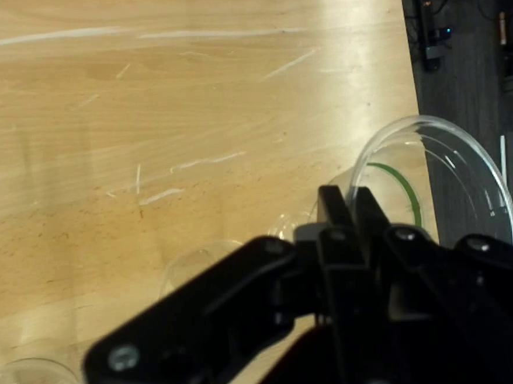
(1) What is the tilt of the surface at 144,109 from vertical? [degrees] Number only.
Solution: 90
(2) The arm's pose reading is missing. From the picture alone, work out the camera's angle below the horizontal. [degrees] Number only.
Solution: 73
